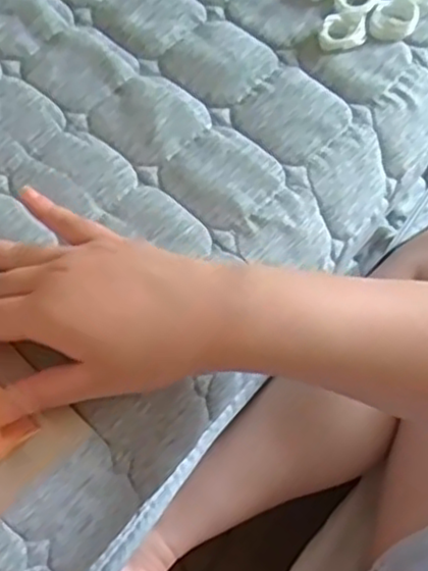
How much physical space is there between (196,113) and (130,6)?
0.098m

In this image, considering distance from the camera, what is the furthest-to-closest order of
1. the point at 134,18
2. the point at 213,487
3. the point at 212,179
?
the point at 213,487, the point at 134,18, the point at 212,179

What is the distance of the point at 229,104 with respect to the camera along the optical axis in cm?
47.5

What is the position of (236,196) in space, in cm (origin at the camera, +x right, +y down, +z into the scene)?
(1.4, -5.4, 44.0)

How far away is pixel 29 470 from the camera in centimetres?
37.7

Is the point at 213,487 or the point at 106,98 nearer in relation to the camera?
the point at 106,98

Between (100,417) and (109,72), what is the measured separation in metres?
0.233

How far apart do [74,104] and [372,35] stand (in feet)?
0.671

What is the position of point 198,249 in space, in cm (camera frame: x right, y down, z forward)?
(-0.9, -2.1, 42.9)

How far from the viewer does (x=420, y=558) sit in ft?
1.826

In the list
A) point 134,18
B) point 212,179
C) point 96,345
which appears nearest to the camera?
point 96,345

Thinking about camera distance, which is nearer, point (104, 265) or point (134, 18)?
point (104, 265)

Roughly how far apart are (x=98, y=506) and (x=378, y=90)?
0.315 meters

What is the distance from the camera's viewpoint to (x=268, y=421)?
60.1 centimetres

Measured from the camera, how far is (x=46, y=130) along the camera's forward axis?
1.543 ft

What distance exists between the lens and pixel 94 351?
0.358 metres

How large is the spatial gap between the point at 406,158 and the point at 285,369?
0.697 ft

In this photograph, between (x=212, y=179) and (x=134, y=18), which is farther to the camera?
(x=134, y=18)

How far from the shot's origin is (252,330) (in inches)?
13.93

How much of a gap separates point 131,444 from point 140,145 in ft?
0.612

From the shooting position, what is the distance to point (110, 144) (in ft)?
1.519

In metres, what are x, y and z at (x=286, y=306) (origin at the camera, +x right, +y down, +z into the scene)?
(0.036, 0.011, 0.356)

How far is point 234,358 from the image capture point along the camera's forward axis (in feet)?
1.180
